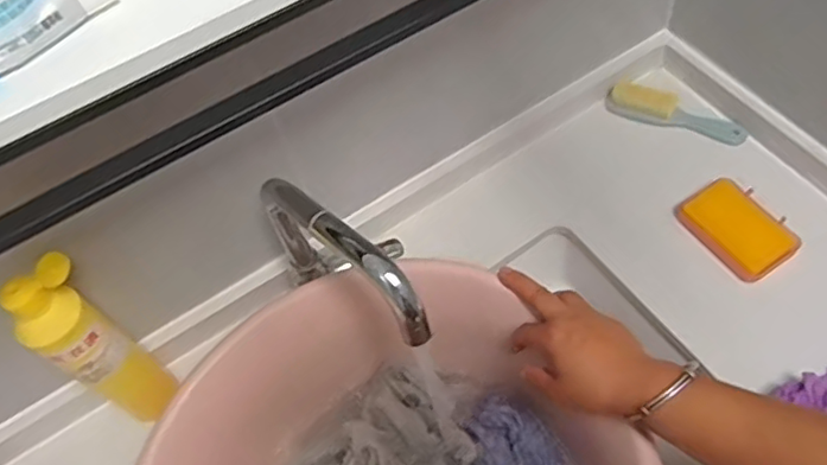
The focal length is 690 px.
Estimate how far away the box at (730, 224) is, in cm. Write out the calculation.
Edges: (698, 190), (778, 266)
True span ≈ 12.0 cm
Span in pixels = √((778 − 698)² + (266 − 190)²) = 110 px
Depth = focal length × true span / span in pixels = 690 × 12.0 / 110 = 75.3 cm
